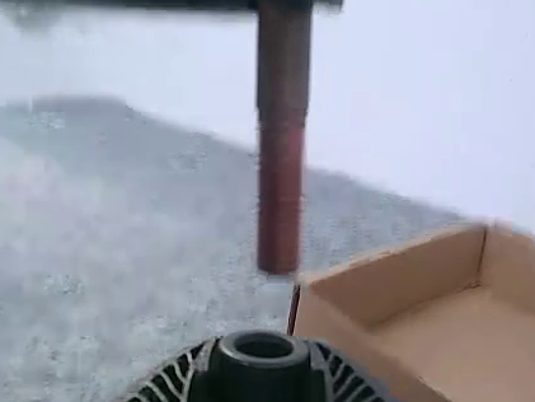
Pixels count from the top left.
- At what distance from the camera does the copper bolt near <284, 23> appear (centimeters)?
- 9.1 centimeters.
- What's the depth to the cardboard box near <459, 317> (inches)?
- 12.5 inches.
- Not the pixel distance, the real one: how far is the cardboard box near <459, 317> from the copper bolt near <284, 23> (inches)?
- 10.1 inches.
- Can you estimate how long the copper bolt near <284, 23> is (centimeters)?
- 4.9 centimeters.
